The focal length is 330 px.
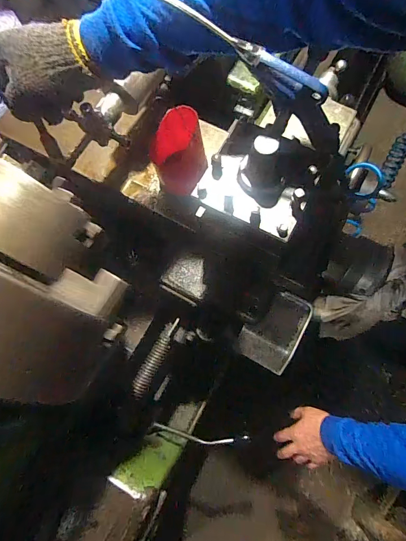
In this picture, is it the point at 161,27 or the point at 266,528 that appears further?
the point at 266,528

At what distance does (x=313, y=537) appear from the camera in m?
1.259

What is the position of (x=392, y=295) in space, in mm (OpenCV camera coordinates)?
(314, 40, 528)

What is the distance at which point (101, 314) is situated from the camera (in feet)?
1.281

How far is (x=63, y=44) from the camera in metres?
0.341

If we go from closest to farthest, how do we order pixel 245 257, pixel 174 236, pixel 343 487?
1. pixel 245 257
2. pixel 174 236
3. pixel 343 487

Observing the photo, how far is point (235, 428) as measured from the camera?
967mm

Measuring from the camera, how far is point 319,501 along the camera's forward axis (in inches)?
49.81

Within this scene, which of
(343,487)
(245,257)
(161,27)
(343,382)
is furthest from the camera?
(343,487)

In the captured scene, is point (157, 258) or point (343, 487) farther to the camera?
point (343, 487)

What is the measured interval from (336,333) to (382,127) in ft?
4.860

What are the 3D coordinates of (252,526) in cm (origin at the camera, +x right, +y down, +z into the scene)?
(19.4, 98.9, 131.0)

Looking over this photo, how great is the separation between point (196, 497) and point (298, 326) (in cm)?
105.8

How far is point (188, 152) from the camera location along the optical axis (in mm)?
526

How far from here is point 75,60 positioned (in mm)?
345

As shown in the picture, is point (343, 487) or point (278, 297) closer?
point (278, 297)

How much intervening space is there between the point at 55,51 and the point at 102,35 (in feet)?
0.171

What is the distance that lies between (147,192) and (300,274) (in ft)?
1.067

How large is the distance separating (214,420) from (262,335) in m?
0.495

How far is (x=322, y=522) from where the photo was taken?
4.183 feet

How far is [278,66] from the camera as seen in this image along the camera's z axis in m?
0.308

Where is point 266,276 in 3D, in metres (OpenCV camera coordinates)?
(0.122, 0.011, 0.620)

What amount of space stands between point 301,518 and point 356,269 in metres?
1.207
